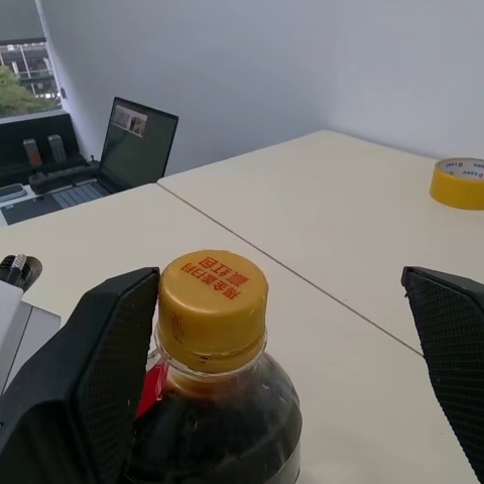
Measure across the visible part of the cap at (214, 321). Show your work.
True span ≈ 3.3 cm
Endpoints: (214, 250), (214, 373)
Span in the image = 373 - 250 = 123 px
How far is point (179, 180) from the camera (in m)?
0.647
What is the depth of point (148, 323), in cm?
8.7
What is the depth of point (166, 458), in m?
0.104
